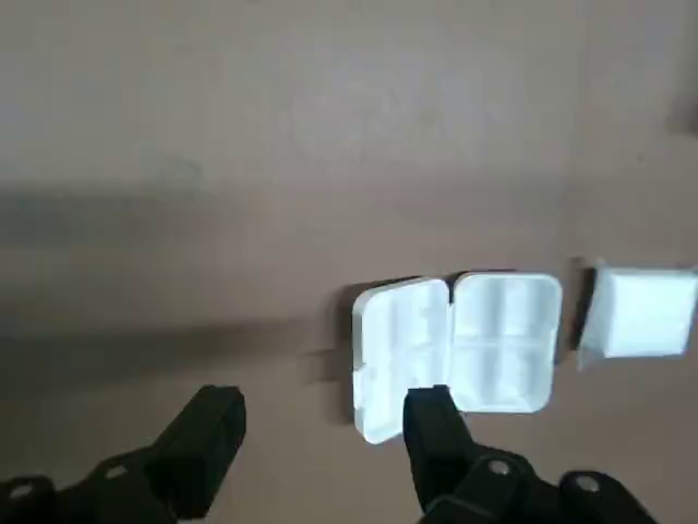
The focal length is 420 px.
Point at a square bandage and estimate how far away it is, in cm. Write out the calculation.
Location: (647, 310)
Endpoints: (637, 356), (640, 270)
Apparent span = √((640 - 637)² + (356 - 270)²) = 86 px
Physical span ≈ 7.1 cm
Depth = focal length · physical span / apparent span = 420 · 7.1 / 86 = 34.7 cm
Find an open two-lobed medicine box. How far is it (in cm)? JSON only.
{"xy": [505, 340], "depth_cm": 31.2}
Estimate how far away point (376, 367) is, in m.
0.284
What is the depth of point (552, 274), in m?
0.334
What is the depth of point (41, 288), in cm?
24.0
